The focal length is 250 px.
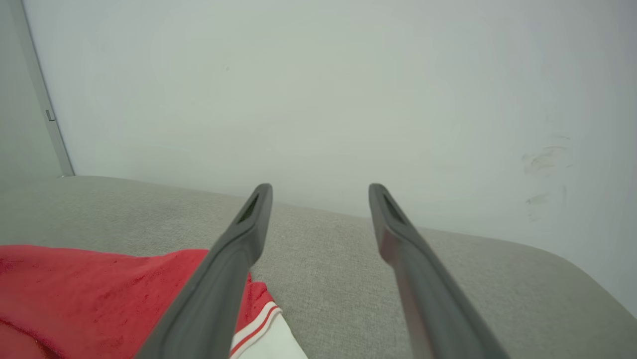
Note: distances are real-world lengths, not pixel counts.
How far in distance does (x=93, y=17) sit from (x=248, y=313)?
86.8 centimetres

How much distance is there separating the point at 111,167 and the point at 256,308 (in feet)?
2.79

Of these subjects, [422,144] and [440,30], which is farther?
[422,144]

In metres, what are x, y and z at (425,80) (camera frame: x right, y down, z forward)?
(0.227, -0.204, 0.506)

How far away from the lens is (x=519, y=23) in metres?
0.44

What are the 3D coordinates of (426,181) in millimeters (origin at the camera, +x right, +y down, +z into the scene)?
(262, 10, 579)

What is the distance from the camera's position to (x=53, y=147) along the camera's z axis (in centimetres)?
78.2

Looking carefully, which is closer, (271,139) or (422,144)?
(422,144)

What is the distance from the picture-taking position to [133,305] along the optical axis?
0.22m

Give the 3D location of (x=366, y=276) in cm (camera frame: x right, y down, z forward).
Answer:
(6.1, 12.5, 30.2)

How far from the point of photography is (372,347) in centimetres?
22.0

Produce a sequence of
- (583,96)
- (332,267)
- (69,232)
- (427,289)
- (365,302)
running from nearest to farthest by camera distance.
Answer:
1. (427,289)
2. (365,302)
3. (332,267)
4. (69,232)
5. (583,96)

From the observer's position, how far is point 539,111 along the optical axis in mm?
480

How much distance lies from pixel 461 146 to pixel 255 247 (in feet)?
1.88

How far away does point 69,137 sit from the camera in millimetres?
791

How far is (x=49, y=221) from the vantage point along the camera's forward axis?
0.36m

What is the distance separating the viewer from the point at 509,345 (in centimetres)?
23.0

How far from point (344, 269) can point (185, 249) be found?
0.20m

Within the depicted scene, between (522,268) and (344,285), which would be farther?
(522,268)

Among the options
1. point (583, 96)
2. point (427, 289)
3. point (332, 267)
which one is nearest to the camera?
point (427, 289)

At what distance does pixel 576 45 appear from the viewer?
1.406 ft

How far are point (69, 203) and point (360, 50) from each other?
637 millimetres

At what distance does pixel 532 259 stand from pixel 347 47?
0.52 meters
